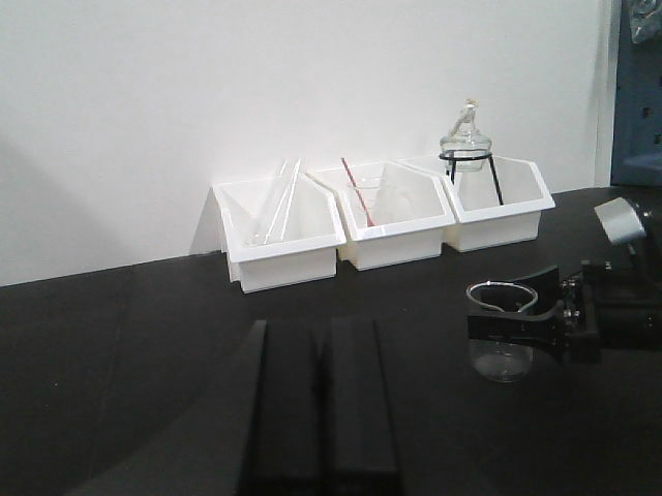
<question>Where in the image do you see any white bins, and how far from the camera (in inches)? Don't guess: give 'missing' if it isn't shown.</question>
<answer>(398, 245), 28.3 inches</answer>
